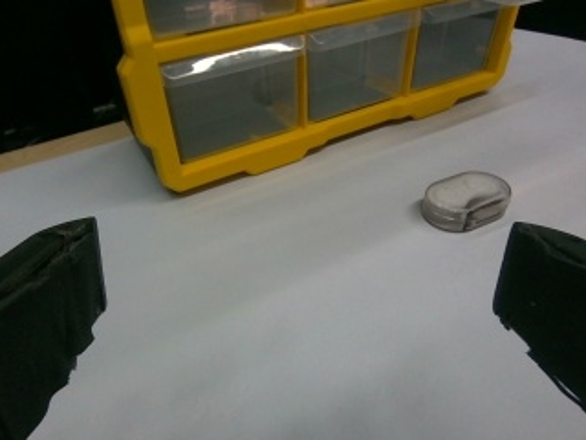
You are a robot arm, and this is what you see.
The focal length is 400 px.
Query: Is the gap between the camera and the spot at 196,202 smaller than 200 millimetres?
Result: no
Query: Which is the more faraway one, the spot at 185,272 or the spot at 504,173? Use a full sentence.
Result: Depth comparison of the spot at 185,272 and the spot at 504,173: the farther is the spot at 504,173.
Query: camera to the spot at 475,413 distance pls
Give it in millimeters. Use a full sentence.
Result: The depth of the spot at 475,413 is 188 millimetres.
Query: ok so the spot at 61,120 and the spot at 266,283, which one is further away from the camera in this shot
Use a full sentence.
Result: Of the spot at 61,120 and the spot at 266,283, the one with the larger depth is the spot at 61,120.
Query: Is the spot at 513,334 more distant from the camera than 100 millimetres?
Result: yes
